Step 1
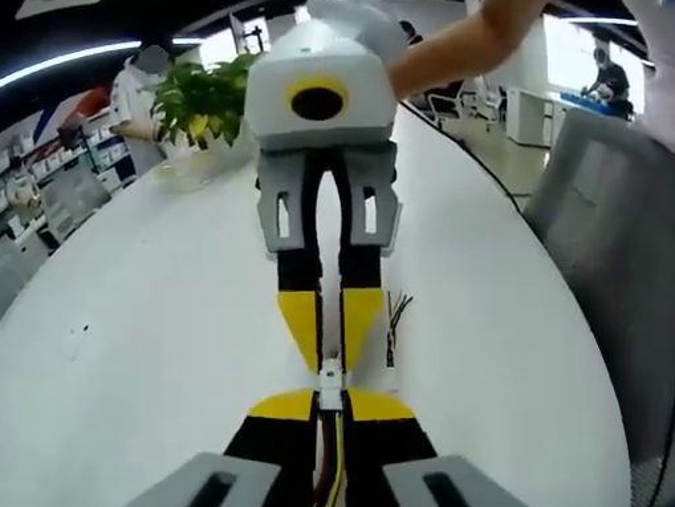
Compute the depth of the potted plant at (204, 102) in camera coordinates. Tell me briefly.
Somewhere near 53.1cm.
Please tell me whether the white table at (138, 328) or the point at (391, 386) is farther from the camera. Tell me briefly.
The white table at (138, 328), by depth.
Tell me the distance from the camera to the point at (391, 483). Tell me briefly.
It's roughly 4.6cm from the lens.
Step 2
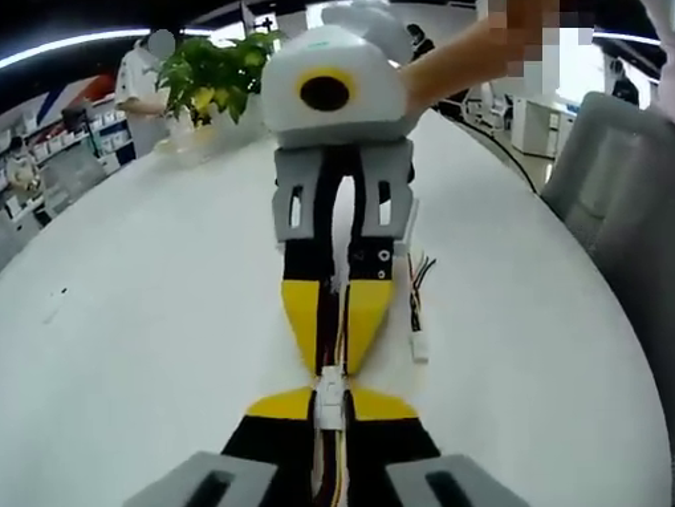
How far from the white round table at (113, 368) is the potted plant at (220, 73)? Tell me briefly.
That's roughly 61.7cm.
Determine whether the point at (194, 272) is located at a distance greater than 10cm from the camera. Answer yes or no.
Yes.
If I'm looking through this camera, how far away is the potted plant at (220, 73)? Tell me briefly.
50.0cm from the camera.
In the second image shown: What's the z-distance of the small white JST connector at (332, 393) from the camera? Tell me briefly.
The small white JST connector at (332, 393) sits about 11.7cm away.
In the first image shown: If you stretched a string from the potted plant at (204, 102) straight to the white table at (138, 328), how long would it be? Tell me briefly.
The distance is about 52.3cm.
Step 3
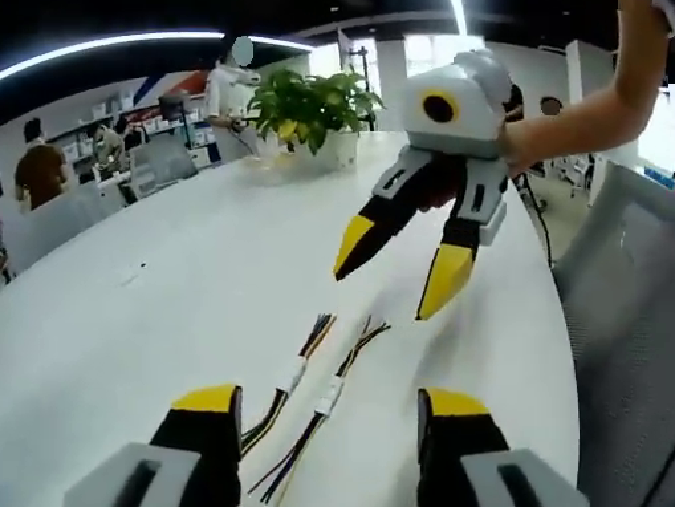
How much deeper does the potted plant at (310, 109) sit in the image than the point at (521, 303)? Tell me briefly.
Looks like 41.4cm.
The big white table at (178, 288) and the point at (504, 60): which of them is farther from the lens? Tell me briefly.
The point at (504, 60) sits farther back.
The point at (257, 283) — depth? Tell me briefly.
Its depth is about 32.7cm.
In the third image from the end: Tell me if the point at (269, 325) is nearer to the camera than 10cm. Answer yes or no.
No.
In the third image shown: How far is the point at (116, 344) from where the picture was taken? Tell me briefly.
23.4cm, roughly.
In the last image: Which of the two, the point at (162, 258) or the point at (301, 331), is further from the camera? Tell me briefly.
It's the point at (162, 258).
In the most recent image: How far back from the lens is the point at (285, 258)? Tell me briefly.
Maybe 37.7cm.
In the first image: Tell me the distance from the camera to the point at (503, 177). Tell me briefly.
Depth: 211.3cm.
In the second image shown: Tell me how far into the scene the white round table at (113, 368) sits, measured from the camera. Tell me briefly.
It's about 14.4cm away.
